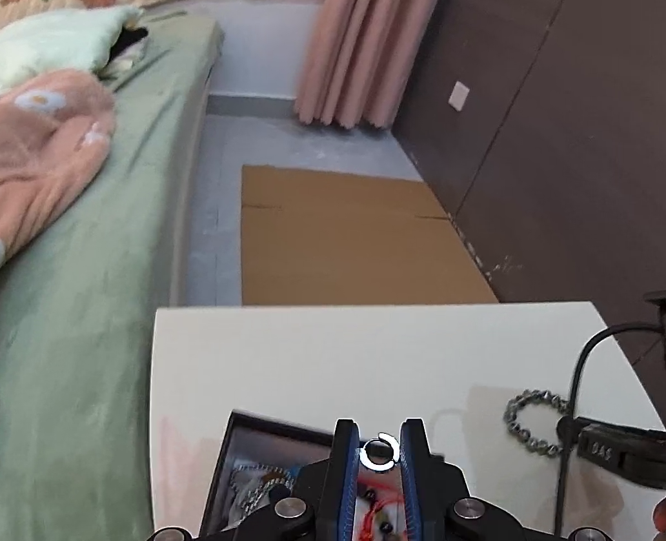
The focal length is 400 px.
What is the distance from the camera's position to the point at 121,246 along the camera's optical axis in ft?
1.045

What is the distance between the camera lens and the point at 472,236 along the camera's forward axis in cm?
117.4

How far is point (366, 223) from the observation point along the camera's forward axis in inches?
46.36

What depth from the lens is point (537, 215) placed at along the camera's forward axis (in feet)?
2.975

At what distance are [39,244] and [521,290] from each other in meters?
1.012

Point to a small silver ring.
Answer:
[379,452]

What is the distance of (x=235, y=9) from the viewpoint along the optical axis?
4.124 feet

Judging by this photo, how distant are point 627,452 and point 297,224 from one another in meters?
1.021

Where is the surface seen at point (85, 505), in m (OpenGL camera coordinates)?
(-0.144, -0.122, -0.162)

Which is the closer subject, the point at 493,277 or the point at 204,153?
the point at 493,277

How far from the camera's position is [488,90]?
108.2cm

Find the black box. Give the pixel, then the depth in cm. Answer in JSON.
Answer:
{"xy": [245, 435], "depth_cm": 17.2}

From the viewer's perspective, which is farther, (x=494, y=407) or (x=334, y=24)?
(x=334, y=24)

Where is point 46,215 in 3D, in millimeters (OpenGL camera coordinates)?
(-271, 62, -302)

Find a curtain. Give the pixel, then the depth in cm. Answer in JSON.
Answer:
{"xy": [368, 2], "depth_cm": 121.2}

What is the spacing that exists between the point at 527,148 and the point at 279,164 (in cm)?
80.4

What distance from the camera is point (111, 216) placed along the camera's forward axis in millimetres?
343

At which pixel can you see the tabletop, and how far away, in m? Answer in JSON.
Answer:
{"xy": [310, 357], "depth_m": 0.266}

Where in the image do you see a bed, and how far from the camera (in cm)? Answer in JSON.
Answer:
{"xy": [71, 280], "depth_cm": 27.3}

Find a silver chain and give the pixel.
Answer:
(255, 490)

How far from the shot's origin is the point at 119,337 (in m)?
0.251

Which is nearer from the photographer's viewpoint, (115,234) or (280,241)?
(115,234)

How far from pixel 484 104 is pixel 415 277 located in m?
0.602
